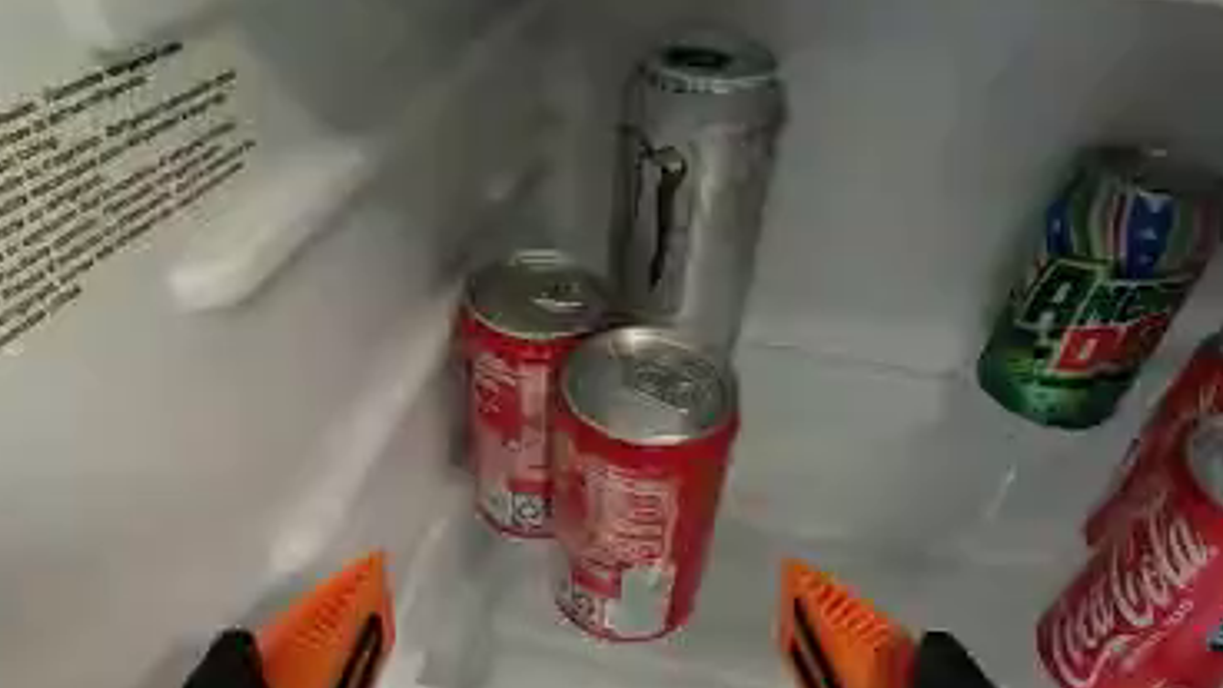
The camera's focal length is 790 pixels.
Rotate the picture so its left edge becomes the top. Is the green can located at (x=1098, y=294) now above or below the tall silver can located at (x=696, y=197)? -> Below.
Seen from the camera, in which direction would pushing the green can located at (x=1098, y=294) sideways first bring it nearer to the tall silver can located at (x=696, y=197): right or left? -> Left.
Treating the picture as a map oriented with south at the top, which is further south: the red can located at (x=639, y=486) or the green can located at (x=1098, y=294)? -> The green can.
